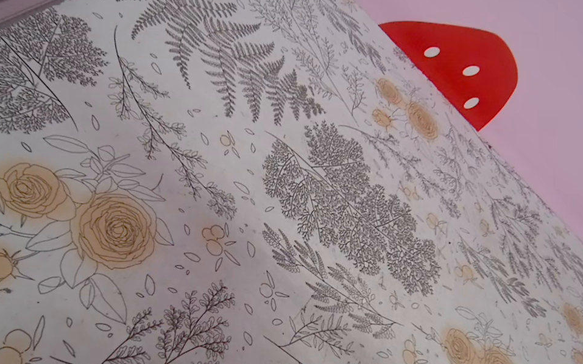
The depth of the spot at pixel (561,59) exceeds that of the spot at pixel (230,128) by one hundred forty-nine millimetres.
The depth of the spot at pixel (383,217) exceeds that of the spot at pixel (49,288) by one hundred thirty-six millimetres.
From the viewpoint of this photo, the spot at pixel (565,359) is three hundred thirty millimetres away.
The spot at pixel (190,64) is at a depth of two hundred seventy-five millimetres.
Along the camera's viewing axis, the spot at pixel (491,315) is three hundred nine millimetres out.
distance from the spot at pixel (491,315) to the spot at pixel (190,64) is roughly two hundred seventy-six millimetres
